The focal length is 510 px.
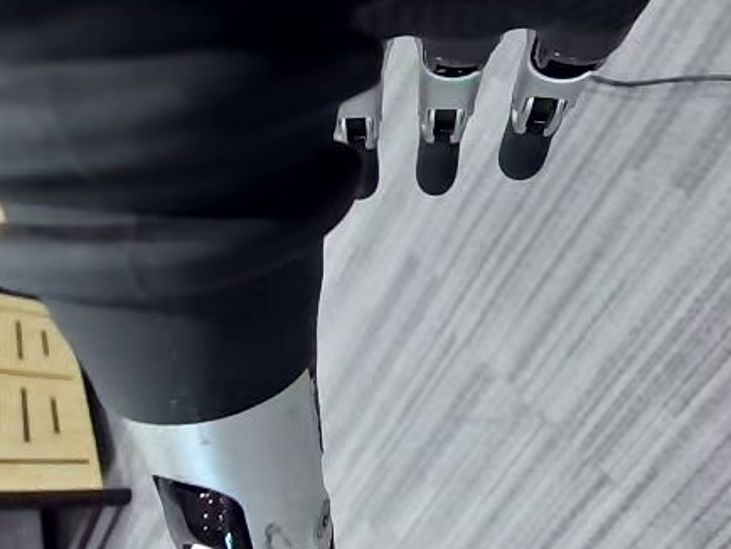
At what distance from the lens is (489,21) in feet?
0.25

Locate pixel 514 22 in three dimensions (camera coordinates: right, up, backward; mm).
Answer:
(22, 38, -80)

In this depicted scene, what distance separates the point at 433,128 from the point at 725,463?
59.2 cm

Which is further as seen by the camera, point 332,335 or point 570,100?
point 332,335

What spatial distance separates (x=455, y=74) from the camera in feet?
0.48

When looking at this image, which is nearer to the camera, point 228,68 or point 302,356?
point 228,68

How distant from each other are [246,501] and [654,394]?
667mm

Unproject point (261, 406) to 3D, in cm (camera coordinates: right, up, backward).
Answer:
(-1.6, -2.0, -7.7)

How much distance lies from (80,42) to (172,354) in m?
0.04

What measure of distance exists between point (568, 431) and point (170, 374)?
2.351 feet

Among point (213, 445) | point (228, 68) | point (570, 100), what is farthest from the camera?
point (570, 100)

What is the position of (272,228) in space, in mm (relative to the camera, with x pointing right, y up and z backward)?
(-12, 6, -63)

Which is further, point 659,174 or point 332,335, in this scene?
point 332,335

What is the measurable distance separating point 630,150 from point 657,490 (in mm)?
451

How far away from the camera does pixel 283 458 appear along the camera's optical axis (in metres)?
0.08

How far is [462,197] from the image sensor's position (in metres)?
0.95

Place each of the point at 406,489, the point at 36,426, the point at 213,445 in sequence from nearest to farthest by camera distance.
the point at 213,445, the point at 406,489, the point at 36,426

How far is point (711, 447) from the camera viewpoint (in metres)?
0.57

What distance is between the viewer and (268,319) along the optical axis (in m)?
0.07

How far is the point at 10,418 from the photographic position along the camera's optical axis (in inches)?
67.51

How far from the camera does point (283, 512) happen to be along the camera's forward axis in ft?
0.28

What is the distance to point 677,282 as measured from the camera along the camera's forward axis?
0.64 m

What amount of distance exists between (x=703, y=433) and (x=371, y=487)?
560mm
